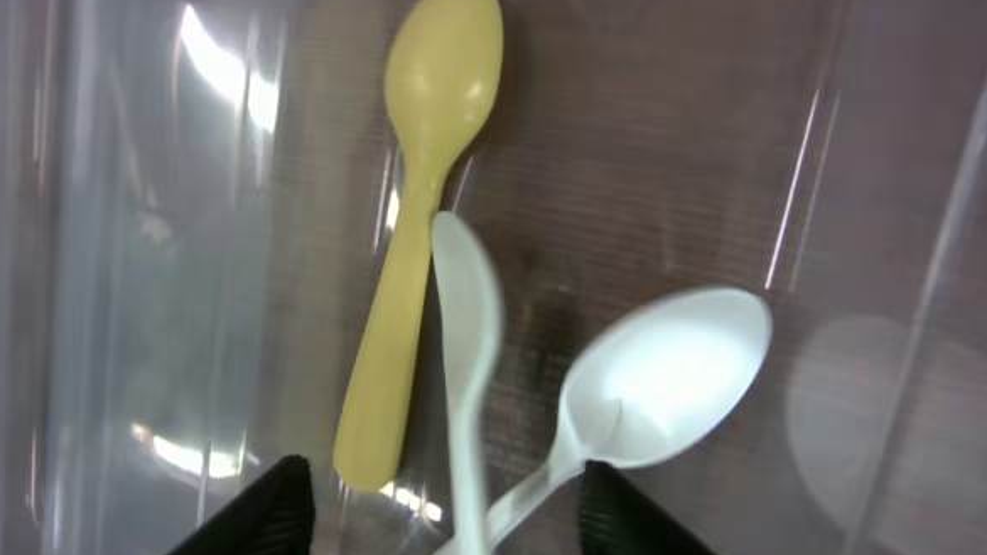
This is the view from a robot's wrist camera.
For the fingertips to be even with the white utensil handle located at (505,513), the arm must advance 4.9 cm.
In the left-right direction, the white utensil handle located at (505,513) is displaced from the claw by 1.8 cm to the right.
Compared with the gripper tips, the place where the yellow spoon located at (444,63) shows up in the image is higher.
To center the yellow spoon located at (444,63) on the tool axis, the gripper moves 0.1 cm to the left and 6.3 cm up.
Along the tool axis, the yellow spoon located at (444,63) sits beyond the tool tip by 9.6 cm.
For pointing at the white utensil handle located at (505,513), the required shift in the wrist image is down.
